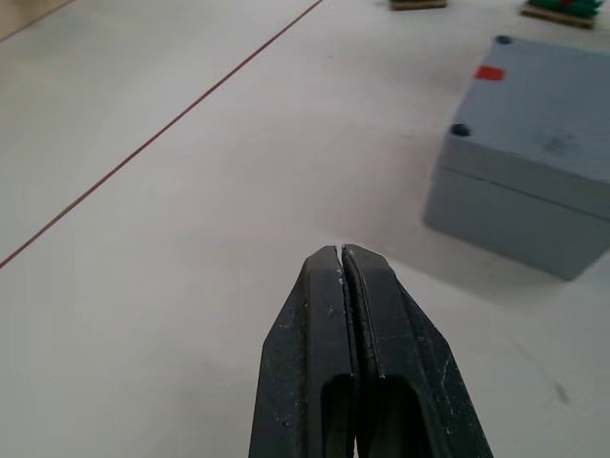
> is the spot at <484, 263> behind the spot at <603, 223> depth-wise
(Y/N)
Y.
> Estimate the distance between the camera and the spot at <278, 377>.
6.1cm.
> i need the depth for the spot at <540, 167>
13.4cm.
> Out of the spot at <480, 114> and the spot at <350, 309>, which one is the farther away?
The spot at <480, 114>.
> Estimate depth: the spot at <566, 98>.
14.9cm.
> how far is the spot at <350, 309> from the spot at <480, 114> in real life
11.4cm.
